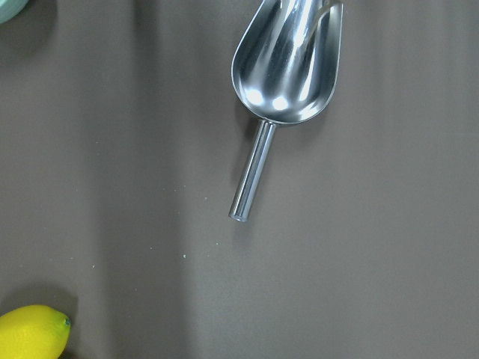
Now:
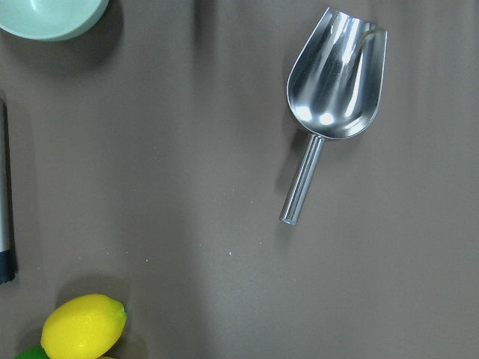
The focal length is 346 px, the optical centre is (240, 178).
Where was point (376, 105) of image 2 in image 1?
[333, 85]
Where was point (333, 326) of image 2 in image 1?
[302, 333]
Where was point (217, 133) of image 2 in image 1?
[164, 124]
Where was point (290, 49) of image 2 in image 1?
[239, 30]
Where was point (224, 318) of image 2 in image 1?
[180, 327]
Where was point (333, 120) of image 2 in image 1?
[287, 104]
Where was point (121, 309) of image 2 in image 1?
[62, 320]
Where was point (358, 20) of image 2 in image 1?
out of view
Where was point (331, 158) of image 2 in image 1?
[291, 148]
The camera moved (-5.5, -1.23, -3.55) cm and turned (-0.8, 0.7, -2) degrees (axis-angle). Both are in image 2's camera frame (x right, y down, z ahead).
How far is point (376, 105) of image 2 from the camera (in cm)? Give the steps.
In image 1: (333, 85)
Lens distortion: small
With the camera's turn undone = (333, 85) rotated by (0.8, -0.7, 2) degrees = (332, 83)
Disparity in x = 332 - 376 = -44 px
Pixels from centre = 332 - 240 = 92 px
Depth = (focal length * move right - pixels from centre * move ahead) / disparity = (346 * (-5.5) - 92 * (-3.55)) / (-44) = (-1903 - (-326.6)) / (-44) = -1576.4 / (-44) = 35.8 cm
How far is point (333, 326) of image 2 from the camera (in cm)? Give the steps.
In image 1: (302, 333)
Lens distortion: small
With the camera's turn undone = (302, 333) rotated by (0.8, -0.7, 2) degrees = (292, 329)
Disparity in x = 292 - 333 = -41 px
Pixels from centre = 292 - 240 = 52 px
Depth = (focal length * move right - pixels from centre * move ahead) / disparity = (346 * (-5.5) - 52 * (-3.55)) / (-41) = (-1903 - (-184.6)) / (-41) = -1718.4 / (-41) = 41.9 cm
